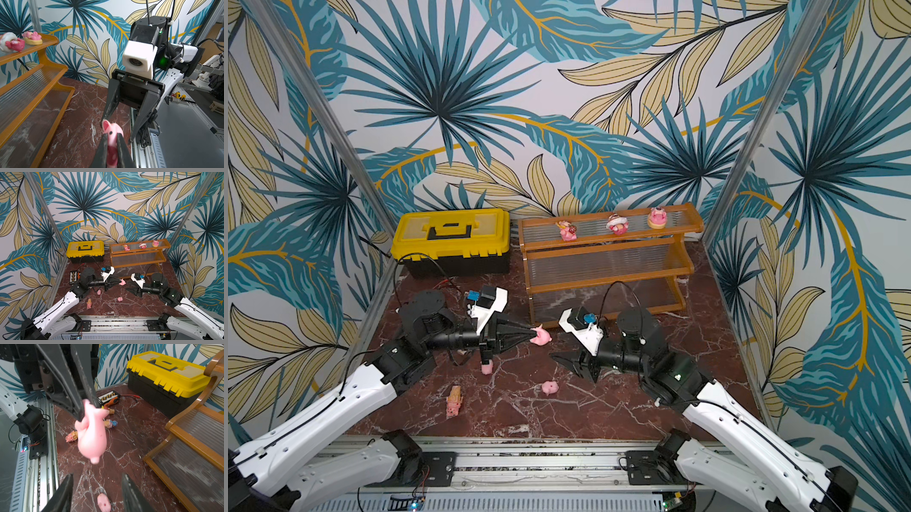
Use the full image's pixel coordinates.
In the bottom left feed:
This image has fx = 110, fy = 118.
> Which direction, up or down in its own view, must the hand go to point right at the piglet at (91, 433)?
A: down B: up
B
